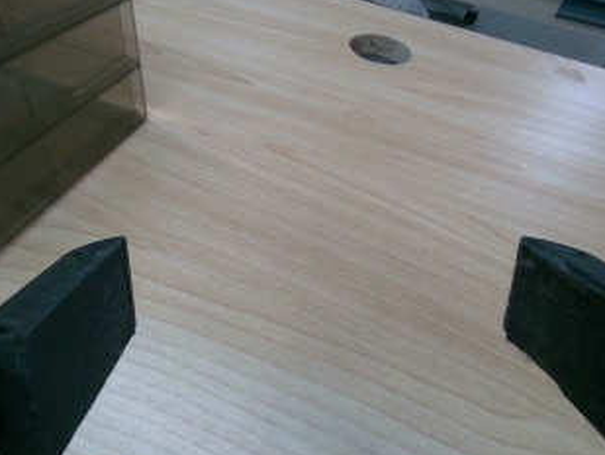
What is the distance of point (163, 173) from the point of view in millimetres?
215

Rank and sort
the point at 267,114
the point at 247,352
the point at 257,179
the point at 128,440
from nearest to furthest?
the point at 128,440 → the point at 247,352 → the point at 257,179 → the point at 267,114

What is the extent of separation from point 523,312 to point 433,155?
0.178m

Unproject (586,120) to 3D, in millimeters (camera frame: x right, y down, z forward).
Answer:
(198, -74, 304)

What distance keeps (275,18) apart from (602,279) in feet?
1.112

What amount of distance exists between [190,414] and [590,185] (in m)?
0.251

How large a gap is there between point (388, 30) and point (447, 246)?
233mm

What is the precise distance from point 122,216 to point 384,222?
125 mm

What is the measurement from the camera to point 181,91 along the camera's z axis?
0.265 meters

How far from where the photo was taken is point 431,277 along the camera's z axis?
195 millimetres

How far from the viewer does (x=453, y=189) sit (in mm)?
237

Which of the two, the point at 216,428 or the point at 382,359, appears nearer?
the point at 216,428

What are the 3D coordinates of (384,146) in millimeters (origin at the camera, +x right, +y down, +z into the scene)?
(49, -48, 255)

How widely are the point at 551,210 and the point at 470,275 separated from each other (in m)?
0.075

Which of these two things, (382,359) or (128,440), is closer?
(128,440)

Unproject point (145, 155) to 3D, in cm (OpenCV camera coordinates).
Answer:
(-8.3, -3.8, 22.2)

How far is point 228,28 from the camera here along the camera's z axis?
1.077 feet

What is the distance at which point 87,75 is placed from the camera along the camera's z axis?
0.186 metres

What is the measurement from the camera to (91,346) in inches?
2.94

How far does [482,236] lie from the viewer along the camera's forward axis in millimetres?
216

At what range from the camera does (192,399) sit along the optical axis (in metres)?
0.145

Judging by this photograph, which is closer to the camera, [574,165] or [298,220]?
[298,220]

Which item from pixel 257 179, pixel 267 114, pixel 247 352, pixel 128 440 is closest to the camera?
pixel 128 440
